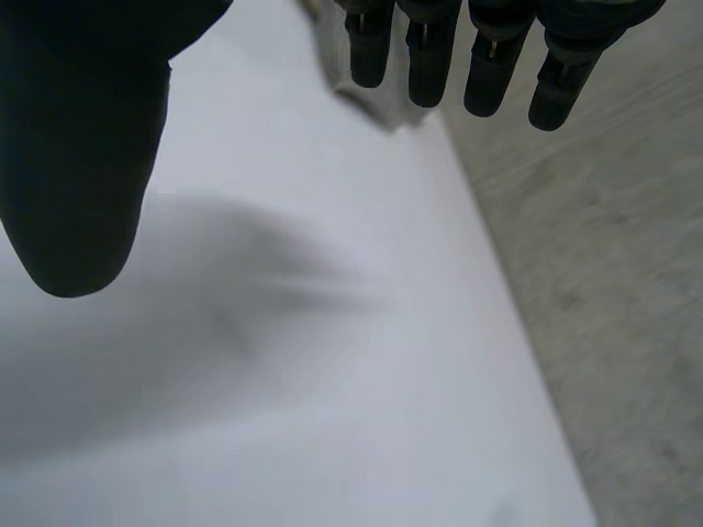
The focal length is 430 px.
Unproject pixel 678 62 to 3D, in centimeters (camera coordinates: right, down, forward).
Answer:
(41.7, -25.0, 54.1)

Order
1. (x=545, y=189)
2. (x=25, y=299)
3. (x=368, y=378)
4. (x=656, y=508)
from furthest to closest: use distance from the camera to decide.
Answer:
(x=545, y=189), (x=656, y=508), (x=368, y=378), (x=25, y=299)

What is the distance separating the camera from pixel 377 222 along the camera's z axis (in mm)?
377

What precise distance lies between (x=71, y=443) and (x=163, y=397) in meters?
0.035

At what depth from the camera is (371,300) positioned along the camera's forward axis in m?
0.318

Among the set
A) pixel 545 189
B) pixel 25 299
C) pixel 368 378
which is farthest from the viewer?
pixel 545 189

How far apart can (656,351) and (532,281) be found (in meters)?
0.168

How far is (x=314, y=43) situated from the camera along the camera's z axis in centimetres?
42.8

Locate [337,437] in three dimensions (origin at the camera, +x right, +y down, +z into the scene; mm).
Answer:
(-5, 97, 236)

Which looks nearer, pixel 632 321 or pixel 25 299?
pixel 25 299

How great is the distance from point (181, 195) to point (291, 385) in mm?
113

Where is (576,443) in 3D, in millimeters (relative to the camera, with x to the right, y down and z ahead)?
(297, 239, 559)

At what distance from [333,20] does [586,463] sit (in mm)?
608

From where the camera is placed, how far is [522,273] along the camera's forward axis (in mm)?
627

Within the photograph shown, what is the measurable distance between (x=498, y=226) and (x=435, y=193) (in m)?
0.173

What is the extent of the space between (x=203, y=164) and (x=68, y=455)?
0.155 metres

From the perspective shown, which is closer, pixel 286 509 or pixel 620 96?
pixel 286 509

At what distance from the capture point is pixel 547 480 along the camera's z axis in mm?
456

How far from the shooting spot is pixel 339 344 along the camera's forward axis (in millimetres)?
269

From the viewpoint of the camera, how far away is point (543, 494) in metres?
0.430

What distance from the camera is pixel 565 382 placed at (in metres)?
0.576

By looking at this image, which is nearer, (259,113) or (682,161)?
(259,113)

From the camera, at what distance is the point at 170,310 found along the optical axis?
18.9cm
